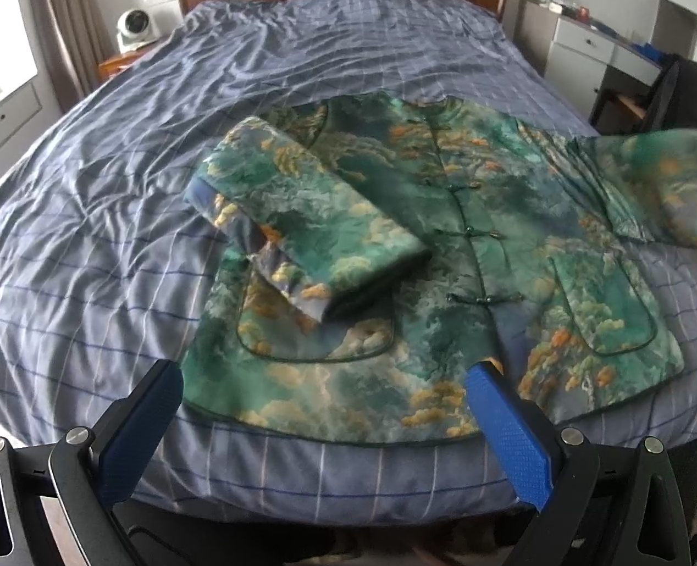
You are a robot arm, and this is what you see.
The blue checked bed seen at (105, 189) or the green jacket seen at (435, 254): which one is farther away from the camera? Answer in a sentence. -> Depth comparison of the blue checked bed seen at (105, 189) and the green jacket seen at (435, 254): the farther is the blue checked bed.
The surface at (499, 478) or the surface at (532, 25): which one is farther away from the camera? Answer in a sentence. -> Depth comparison of the surface at (499, 478) and the surface at (532, 25): the farther is the surface at (532, 25).
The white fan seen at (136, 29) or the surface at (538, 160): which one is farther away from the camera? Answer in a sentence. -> Depth comparison of the white fan seen at (136, 29) and the surface at (538, 160): the farther is the white fan seen at (136, 29).
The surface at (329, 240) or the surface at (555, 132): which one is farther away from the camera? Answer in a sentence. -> Depth comparison of the surface at (329, 240) and the surface at (555, 132): the farther is the surface at (555, 132).
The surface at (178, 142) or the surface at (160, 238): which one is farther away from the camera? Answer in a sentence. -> Depth comparison of the surface at (178, 142) and the surface at (160, 238): the farther is the surface at (178, 142).
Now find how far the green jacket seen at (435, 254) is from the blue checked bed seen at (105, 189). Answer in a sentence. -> The distance separating the blue checked bed seen at (105, 189) and the green jacket seen at (435, 254) is roughly 508 mm.
